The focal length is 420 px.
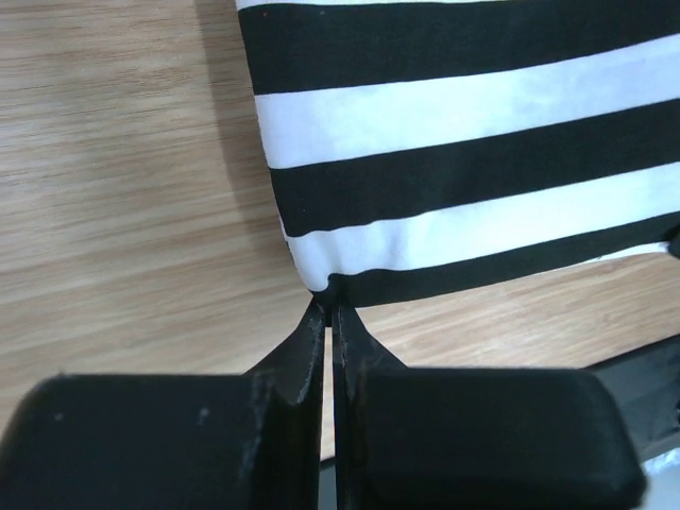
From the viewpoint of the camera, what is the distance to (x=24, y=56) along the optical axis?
10.9cm

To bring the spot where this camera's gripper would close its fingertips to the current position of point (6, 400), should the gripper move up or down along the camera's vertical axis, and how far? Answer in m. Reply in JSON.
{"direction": "down", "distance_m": 0.031}

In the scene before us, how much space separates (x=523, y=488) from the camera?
0.095ft

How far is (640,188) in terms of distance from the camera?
14.9 centimetres

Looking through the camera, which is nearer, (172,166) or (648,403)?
(172,166)

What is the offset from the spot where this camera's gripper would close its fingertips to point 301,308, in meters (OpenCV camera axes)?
(-0.012, 0.002, 0.016)

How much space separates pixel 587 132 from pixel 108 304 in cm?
17.2

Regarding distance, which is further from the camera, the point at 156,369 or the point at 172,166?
the point at 156,369

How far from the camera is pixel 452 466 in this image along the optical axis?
0.03 metres

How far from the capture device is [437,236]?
0.13 metres

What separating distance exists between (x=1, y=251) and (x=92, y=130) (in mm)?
47

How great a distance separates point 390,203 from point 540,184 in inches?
2.15

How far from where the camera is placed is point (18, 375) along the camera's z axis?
141mm

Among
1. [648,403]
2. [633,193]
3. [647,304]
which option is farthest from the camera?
[648,403]

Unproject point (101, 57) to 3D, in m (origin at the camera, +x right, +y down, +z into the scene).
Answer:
(-0.066, -0.055, 0.114)

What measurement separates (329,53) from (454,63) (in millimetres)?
38

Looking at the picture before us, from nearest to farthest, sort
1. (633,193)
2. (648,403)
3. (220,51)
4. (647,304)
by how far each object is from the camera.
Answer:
(220,51), (633,193), (647,304), (648,403)

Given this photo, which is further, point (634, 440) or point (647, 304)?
point (634, 440)

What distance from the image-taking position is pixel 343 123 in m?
0.12

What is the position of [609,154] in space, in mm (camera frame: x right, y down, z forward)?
(93, -35, 142)

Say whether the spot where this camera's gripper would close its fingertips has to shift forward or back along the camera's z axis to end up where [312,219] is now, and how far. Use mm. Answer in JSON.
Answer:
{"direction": "back", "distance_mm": 27}

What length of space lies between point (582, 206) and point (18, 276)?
190 mm

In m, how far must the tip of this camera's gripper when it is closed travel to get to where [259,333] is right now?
0.03

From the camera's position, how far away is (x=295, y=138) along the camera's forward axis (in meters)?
0.12

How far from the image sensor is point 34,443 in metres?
0.03

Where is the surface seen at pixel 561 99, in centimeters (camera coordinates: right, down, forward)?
(7.2, -5.1, 13.4)
